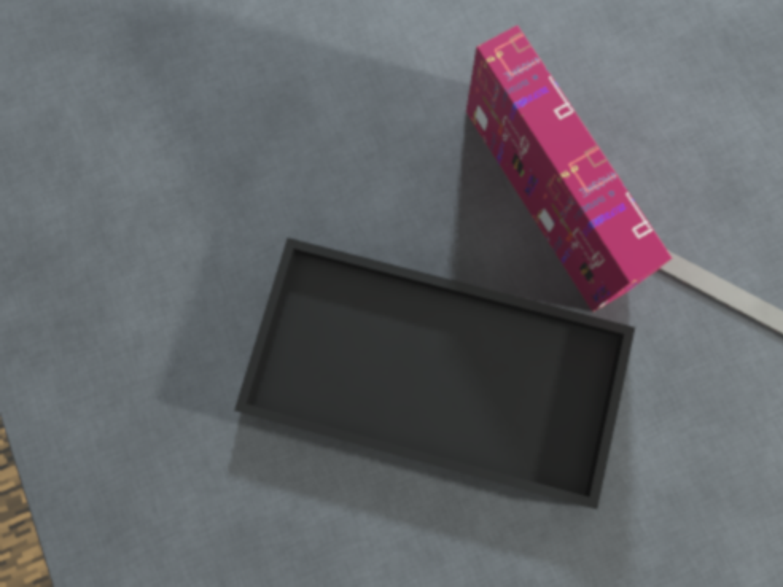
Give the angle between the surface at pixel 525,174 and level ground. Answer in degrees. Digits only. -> 90
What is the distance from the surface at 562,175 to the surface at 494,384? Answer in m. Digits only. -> 0.167
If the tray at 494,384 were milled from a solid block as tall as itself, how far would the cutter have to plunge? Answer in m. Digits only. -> 0.017
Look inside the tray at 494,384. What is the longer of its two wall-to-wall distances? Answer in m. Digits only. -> 0.254
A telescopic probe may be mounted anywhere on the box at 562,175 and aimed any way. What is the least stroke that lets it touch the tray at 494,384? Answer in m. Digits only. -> 0.008
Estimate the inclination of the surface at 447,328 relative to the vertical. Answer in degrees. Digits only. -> 90
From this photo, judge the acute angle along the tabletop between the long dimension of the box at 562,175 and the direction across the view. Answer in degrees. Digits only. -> 60
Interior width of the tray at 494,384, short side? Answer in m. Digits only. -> 0.120
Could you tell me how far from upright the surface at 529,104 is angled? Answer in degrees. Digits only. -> 90
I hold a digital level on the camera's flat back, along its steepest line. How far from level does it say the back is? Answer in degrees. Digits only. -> 11
